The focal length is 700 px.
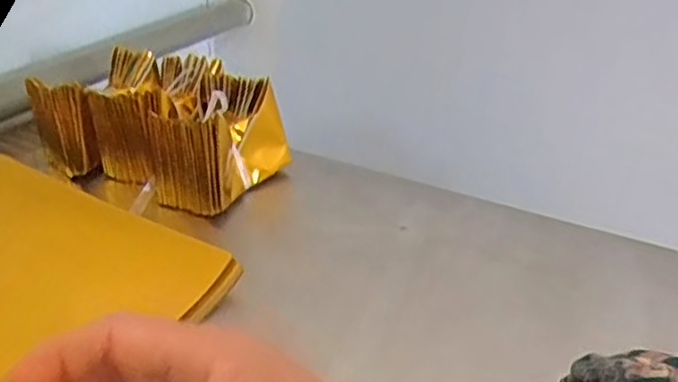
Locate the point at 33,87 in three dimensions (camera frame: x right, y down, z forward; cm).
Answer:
(-23.8, -8.0, 54.4)

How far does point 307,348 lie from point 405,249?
0.383ft

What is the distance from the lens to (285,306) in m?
0.438

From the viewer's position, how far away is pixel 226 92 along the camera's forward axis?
1.830ft

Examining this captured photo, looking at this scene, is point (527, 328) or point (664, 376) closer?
point (664, 376)

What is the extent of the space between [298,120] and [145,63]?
0.380 metres

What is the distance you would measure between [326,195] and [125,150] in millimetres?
161

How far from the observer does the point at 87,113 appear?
0.535 metres

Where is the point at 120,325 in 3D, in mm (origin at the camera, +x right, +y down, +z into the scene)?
(-79, 48, 252)

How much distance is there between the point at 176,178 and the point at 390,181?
0.560ft

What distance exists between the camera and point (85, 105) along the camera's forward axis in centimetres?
53.2

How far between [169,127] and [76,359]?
0.263 metres

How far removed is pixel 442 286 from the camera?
455mm

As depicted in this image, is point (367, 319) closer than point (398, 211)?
Yes

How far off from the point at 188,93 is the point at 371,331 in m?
0.278

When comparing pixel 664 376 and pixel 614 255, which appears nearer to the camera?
pixel 664 376

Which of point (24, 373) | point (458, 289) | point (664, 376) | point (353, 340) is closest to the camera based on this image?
point (24, 373)

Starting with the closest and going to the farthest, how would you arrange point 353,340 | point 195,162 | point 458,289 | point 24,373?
point 24,373, point 353,340, point 458,289, point 195,162

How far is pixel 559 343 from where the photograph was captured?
0.410 m

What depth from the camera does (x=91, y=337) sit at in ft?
0.825

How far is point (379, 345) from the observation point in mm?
406

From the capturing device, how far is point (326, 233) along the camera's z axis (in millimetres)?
510

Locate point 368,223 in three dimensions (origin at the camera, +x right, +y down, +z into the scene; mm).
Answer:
(22, 24, 515)
